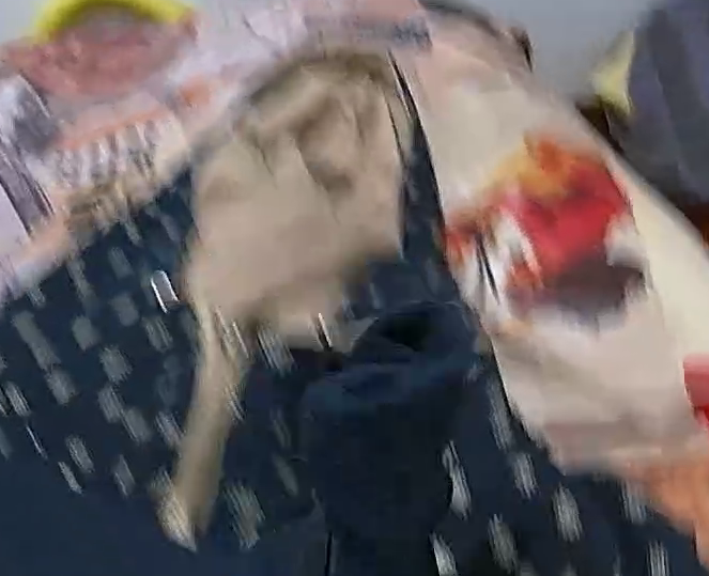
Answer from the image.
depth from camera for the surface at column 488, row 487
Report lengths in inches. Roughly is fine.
9 inches
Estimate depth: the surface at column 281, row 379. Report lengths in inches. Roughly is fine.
10 inches
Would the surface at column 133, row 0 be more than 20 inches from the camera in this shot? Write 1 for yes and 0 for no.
1
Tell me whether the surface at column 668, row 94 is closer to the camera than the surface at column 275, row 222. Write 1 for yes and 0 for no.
0
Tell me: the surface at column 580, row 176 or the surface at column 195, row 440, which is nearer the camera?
the surface at column 195, row 440
